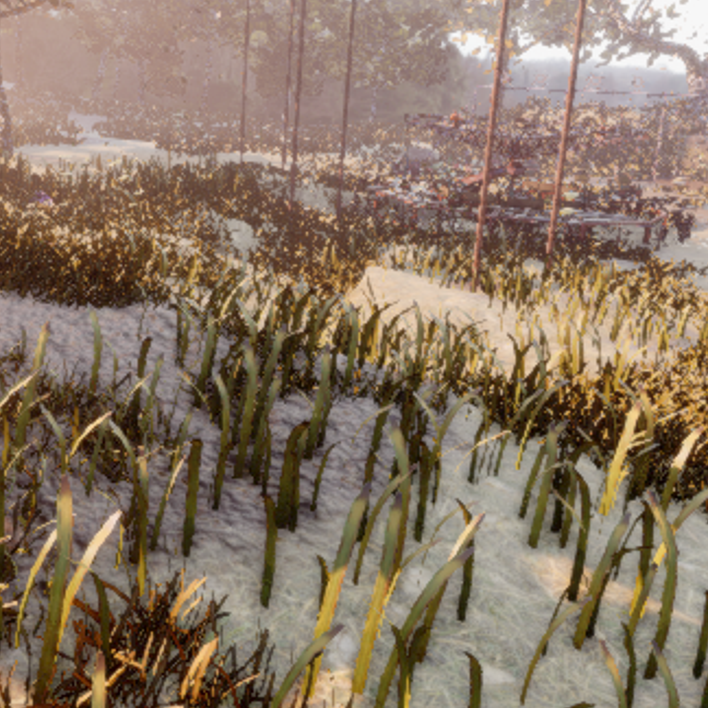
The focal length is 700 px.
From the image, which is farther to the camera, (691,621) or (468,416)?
(468,416)

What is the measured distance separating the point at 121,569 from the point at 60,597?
47.4 inches

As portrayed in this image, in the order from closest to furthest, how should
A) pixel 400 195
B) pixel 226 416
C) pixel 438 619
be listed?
pixel 438 619 < pixel 226 416 < pixel 400 195

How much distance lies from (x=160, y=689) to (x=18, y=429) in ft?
8.25

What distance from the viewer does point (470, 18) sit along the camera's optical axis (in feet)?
239

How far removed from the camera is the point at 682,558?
652cm

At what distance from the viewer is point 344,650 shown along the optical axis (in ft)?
14.5

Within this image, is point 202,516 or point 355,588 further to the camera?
point 202,516

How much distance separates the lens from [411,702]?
4.19 meters

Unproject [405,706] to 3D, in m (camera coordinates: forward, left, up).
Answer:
(3.49, -0.18, -1.49)

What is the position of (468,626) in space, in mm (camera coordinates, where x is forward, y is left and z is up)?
(4943, -657, -1622)

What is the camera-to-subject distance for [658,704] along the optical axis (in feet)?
15.6

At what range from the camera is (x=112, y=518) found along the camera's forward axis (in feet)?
11.7

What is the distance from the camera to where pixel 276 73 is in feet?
220

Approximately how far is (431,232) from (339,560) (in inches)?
888

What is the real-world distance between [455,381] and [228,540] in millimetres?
5762

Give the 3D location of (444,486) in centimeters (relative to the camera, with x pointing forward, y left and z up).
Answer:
(680, -75, -110)

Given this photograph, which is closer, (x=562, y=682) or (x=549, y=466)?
(x=562, y=682)

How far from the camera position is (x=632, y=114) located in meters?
57.2

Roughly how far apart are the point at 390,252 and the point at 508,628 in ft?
62.8

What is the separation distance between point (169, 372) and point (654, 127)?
185ft

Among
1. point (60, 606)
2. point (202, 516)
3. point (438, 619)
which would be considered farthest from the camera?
point (202, 516)

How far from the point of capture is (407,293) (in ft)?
56.1
